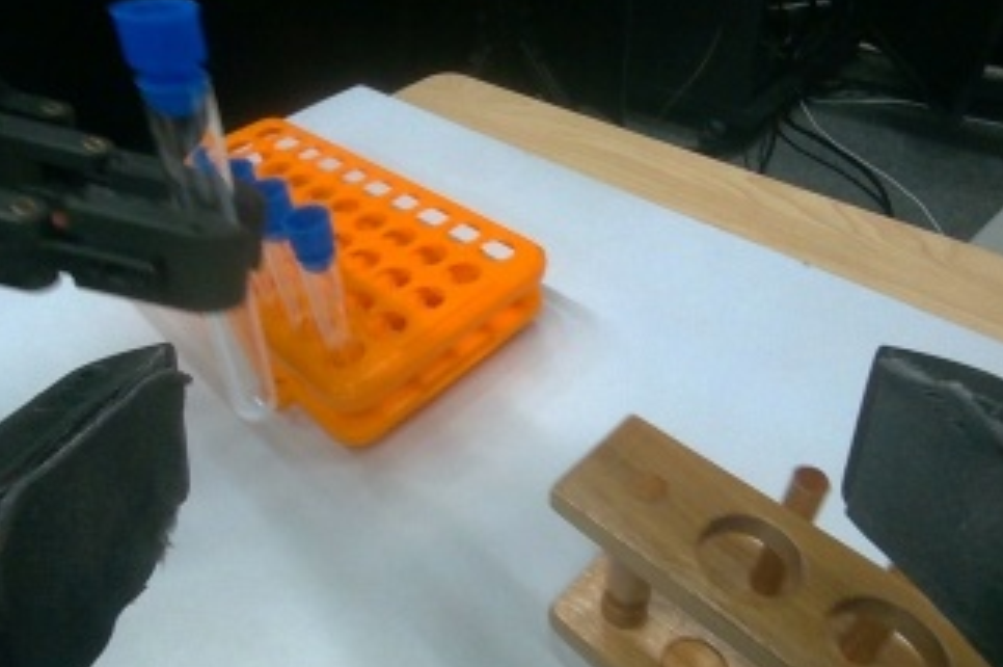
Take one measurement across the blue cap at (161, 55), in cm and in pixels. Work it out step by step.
Real size: about 1.6 cm
Opposite edges: (125, 62), (205, 47)
Size in pixels = sqrt((205 - 125)^2 + (62 - 47)^2) = 81 px
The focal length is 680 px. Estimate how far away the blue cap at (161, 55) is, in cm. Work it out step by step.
Distance = focal length * real size / size in pixels = 680 * 1.6 / 81 = 13.4 cm
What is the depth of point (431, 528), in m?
0.267
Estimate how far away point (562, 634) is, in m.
0.224
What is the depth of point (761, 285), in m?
0.345
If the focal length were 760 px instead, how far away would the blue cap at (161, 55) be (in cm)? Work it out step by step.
Distance = focal length * real size / size in pixels = 760 * 1.6 / 81 = 15.0 cm
